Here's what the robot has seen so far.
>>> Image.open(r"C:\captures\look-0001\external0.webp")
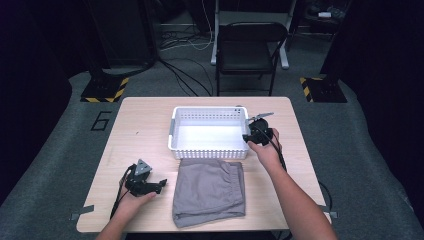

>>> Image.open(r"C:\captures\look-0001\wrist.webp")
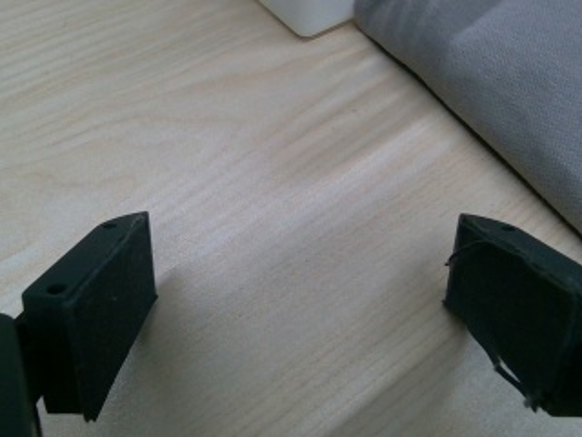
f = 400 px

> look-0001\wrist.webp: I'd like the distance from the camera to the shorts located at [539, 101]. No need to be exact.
around 11 centimetres
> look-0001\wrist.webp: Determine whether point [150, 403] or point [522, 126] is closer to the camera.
point [150, 403]
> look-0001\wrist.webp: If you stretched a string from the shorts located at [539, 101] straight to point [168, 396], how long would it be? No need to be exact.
around 13 centimetres
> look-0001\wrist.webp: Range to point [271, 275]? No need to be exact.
around 11 centimetres
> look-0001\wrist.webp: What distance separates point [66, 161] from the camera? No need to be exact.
around 12 centimetres
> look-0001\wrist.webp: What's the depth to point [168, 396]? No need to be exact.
around 9 centimetres
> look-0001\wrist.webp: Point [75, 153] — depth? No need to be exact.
around 12 centimetres
